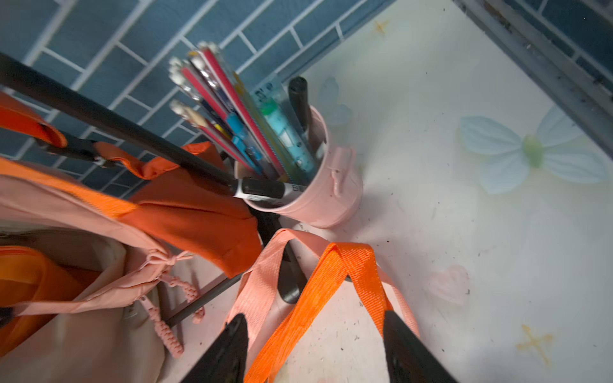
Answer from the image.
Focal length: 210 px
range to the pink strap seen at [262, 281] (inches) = 9.1
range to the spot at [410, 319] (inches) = 7.8
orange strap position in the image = [318, 291]
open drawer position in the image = no open drawer in this image
